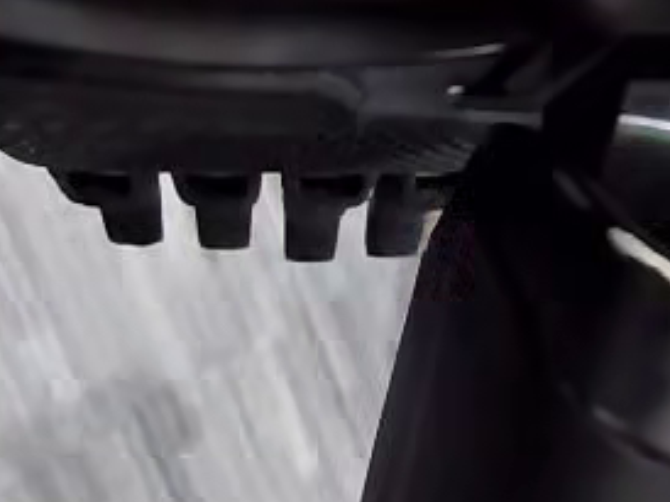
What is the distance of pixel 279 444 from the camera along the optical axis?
80.0 cm

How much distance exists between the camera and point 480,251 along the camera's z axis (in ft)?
0.203

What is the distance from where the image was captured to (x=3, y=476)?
2.071ft

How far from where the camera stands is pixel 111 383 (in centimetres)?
69.4

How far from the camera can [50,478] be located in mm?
656

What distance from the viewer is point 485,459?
0.057 m

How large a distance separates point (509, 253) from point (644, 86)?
0.015 metres

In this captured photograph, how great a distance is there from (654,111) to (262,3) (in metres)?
0.029

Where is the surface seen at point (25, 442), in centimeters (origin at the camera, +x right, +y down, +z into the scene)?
(-28.6, 17.7, 64.4)

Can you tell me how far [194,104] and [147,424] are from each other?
704 millimetres

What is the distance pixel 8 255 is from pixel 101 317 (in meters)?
0.104

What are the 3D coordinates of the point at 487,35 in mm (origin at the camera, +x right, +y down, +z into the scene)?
(11, -15, 54)

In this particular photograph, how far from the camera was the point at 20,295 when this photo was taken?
644mm

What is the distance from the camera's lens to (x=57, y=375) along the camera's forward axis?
663 mm

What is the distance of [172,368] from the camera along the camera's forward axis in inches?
28.73

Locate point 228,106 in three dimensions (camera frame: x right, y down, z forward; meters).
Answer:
(-0.009, -0.012, 0.061)
